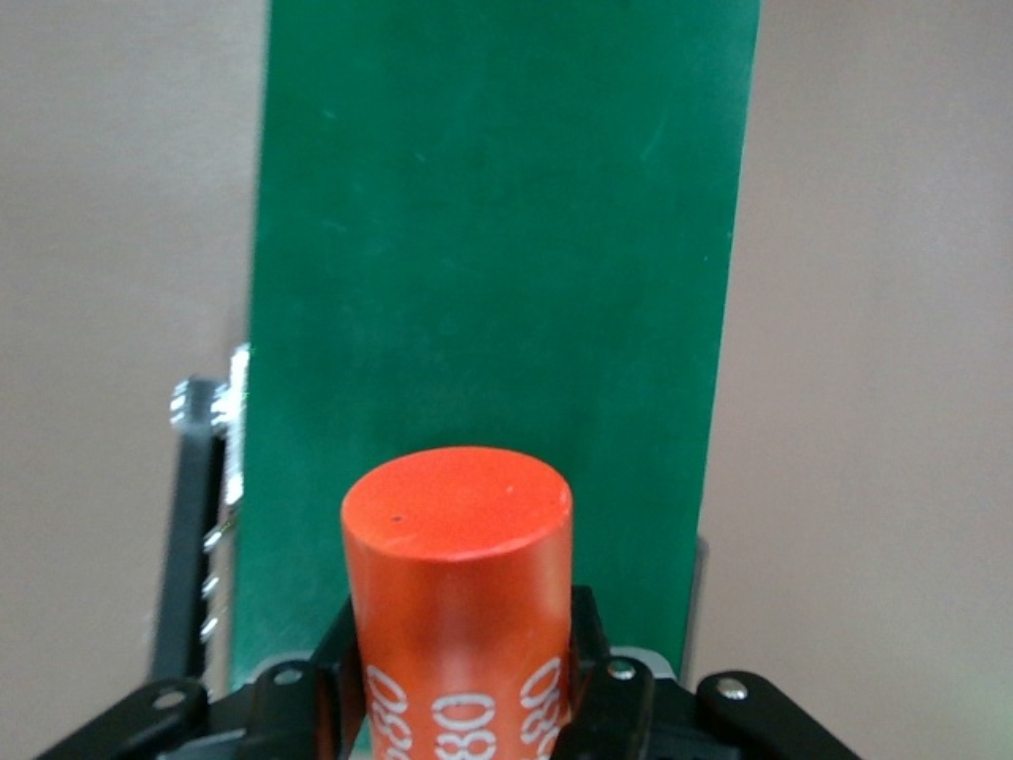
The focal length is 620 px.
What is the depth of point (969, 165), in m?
0.296
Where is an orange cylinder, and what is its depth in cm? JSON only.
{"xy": [459, 534], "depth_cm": 11.0}
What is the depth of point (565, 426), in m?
0.195
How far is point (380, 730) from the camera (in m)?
0.124
